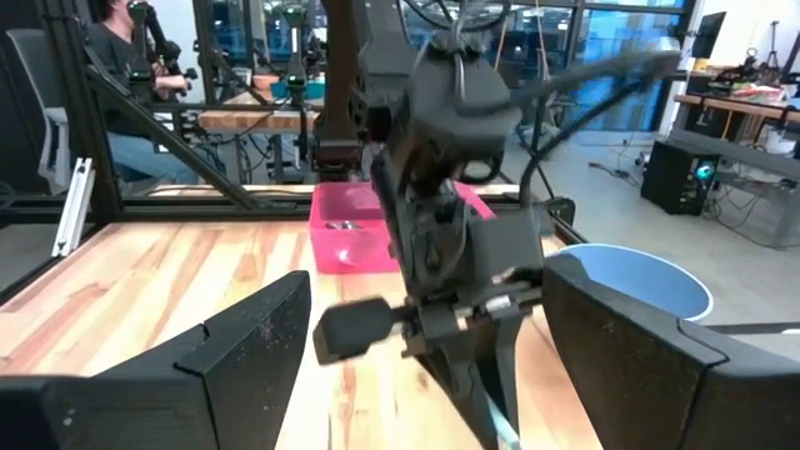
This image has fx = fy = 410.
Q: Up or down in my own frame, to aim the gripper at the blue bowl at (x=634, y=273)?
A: Move down.
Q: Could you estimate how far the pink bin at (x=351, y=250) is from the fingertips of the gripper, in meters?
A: 0.418m away.
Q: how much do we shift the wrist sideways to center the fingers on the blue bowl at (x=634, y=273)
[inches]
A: Roughly 10.2in right.
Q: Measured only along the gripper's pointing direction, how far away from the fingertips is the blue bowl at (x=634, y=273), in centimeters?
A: Approximately 31.6cm.
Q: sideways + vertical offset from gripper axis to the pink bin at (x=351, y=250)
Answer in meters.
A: Go 0.071m left and 0.162m down.
